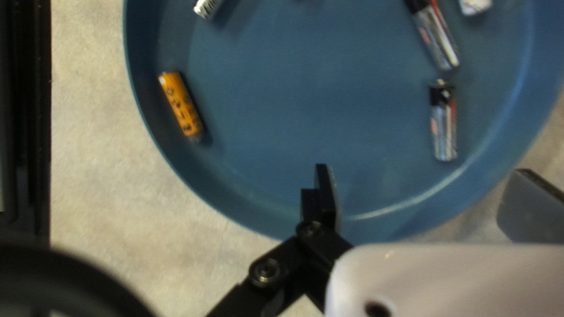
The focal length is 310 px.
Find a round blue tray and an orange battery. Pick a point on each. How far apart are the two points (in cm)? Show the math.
Round blue tray: at (305, 106), depth ≈ 21.3 cm
Orange battery: at (180, 105), depth ≈ 20.8 cm
Gap in the image plane ≈ 8.4 cm
Depth gap = 21.3 − 20.8 = 0.5 cm
Straight-line distance = √(gap in the image plane² + depth gap²) = √(8.4² + 0.5²) = 8.4 cm
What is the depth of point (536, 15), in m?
0.170
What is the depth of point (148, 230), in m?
0.275
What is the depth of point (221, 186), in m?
0.238
